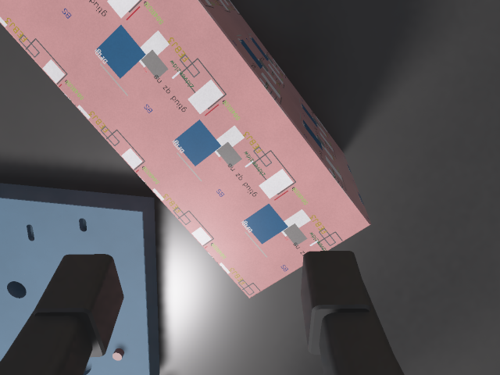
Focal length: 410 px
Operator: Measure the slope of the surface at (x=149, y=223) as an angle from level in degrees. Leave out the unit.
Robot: 90
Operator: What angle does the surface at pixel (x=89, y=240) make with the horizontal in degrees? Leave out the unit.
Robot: 0
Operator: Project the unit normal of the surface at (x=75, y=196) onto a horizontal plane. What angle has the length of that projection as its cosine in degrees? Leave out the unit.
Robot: 0
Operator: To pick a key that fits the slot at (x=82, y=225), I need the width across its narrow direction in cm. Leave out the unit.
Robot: 0.6
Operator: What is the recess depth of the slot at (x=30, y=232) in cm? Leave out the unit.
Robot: 0.5
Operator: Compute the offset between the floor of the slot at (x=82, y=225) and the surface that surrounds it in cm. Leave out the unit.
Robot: 0.6
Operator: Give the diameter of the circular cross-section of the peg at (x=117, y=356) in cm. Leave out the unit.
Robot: 1.0
